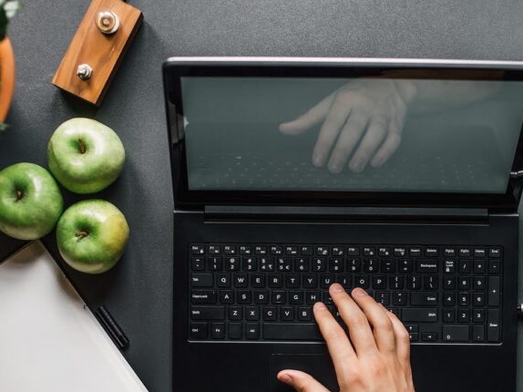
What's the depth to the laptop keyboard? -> 92.6 centimetres
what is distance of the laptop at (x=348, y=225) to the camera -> 92.8 centimetres
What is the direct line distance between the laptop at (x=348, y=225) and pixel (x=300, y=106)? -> 16.4 centimetres
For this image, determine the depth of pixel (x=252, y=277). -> 92.2 centimetres
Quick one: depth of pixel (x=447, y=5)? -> 95.8 centimetres
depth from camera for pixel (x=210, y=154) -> 86.4 centimetres
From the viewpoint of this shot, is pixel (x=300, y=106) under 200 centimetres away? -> yes
